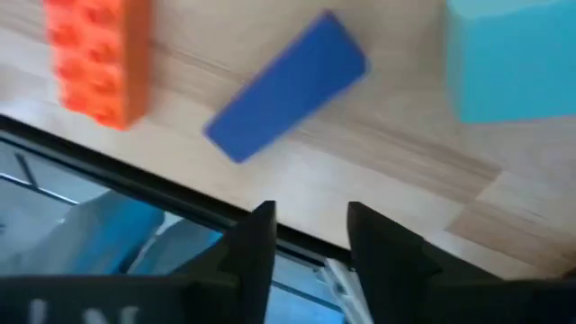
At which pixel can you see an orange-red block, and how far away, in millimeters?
(97, 58), 115 millimeters

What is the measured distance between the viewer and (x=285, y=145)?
145mm

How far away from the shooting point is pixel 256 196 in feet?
0.572

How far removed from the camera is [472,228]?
145 mm

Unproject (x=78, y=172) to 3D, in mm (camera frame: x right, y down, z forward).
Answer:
(-143, 9, 197)

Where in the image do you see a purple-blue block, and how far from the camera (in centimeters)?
(287, 85), 11.3 centimeters

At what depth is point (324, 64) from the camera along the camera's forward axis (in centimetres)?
10.4

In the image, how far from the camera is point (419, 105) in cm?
11.4

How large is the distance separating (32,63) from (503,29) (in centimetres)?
21.0

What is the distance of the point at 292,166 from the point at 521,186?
0.102 m

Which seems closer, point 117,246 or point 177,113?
point 177,113

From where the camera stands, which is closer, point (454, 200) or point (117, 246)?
point (454, 200)

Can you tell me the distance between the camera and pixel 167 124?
0.158 m

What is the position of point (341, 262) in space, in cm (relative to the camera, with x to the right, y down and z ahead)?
(3.4, 6.5, 18.4)

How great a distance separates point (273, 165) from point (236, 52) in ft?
0.197

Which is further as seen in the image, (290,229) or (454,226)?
(290,229)

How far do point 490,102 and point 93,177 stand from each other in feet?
0.737

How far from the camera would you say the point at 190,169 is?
0.576 feet

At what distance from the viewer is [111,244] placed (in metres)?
0.563

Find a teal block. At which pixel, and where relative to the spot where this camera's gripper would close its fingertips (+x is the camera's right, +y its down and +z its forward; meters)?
(509,58), offset (0.044, -0.043, -0.039)
